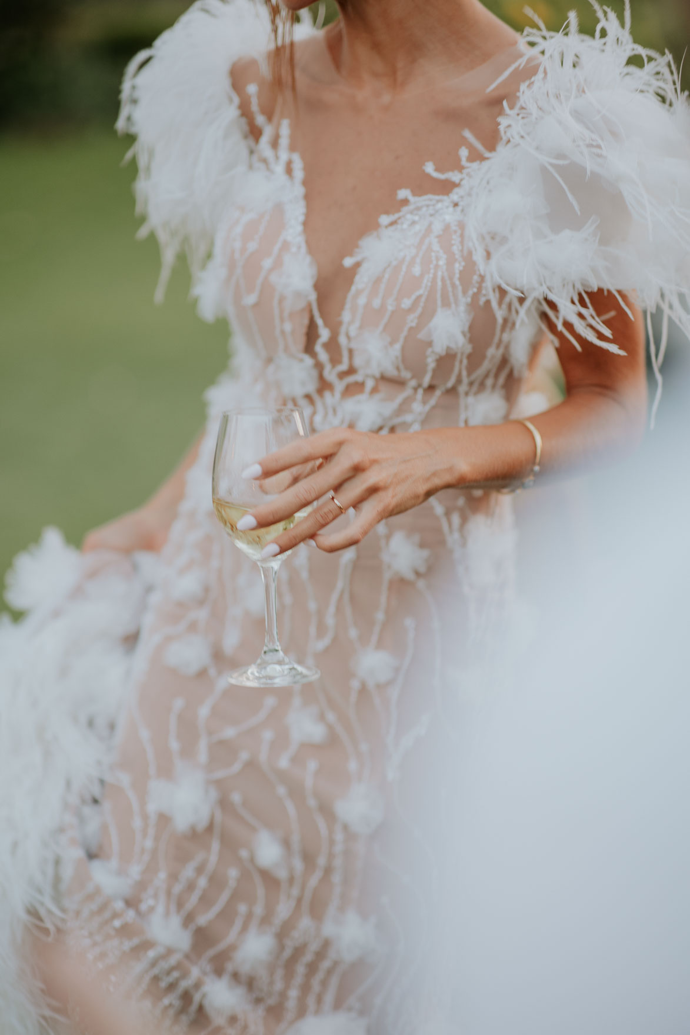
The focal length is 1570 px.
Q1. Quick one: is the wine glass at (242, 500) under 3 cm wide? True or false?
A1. False.

